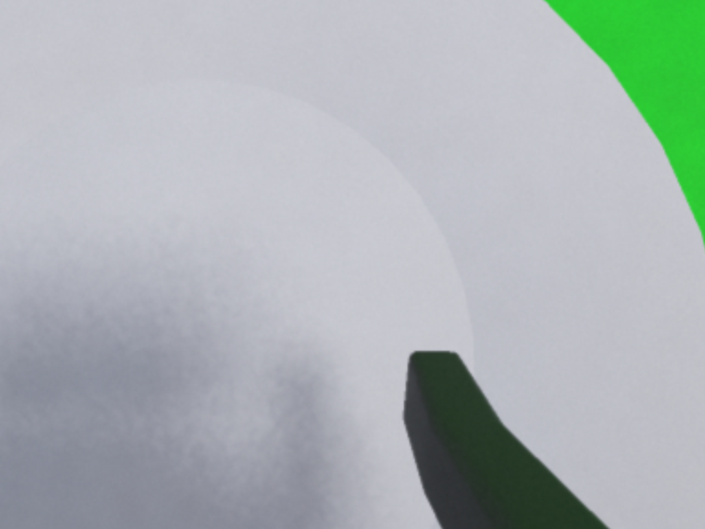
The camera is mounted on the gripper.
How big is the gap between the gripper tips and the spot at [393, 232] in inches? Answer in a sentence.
Distance is 4.3in.
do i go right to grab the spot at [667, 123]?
yes
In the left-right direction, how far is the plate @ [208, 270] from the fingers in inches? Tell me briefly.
0.5in to the right to line up with the plate @ [208, 270].
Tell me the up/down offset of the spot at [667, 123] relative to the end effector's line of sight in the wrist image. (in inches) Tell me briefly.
Looks like 0.4in up.
